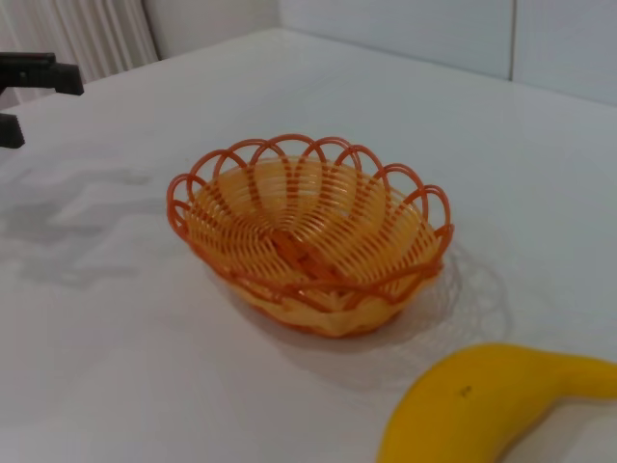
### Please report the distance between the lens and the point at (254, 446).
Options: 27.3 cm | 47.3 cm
27.3 cm

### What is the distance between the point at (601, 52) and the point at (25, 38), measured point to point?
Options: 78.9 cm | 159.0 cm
159.0 cm

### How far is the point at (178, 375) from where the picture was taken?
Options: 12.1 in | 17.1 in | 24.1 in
12.1 in

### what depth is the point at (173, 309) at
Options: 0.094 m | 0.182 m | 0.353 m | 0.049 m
0.353 m

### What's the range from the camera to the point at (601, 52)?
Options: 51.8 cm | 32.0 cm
51.8 cm

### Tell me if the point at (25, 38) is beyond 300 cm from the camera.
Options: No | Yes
No

